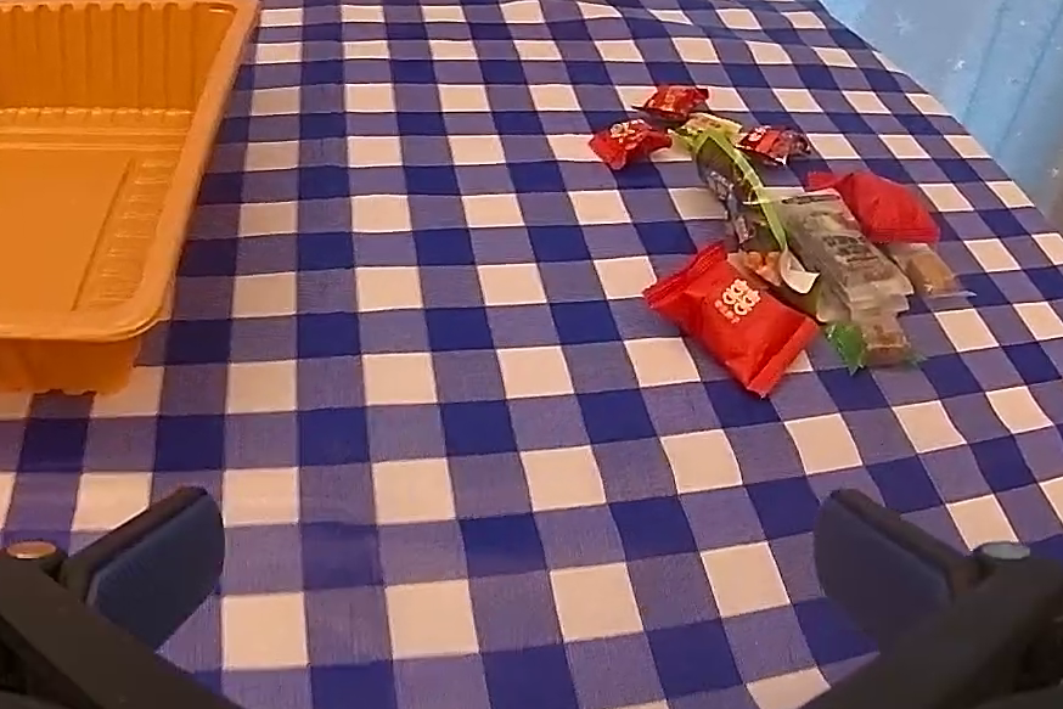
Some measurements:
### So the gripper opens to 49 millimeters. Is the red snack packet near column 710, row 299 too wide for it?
no

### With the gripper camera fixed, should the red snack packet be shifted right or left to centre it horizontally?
left

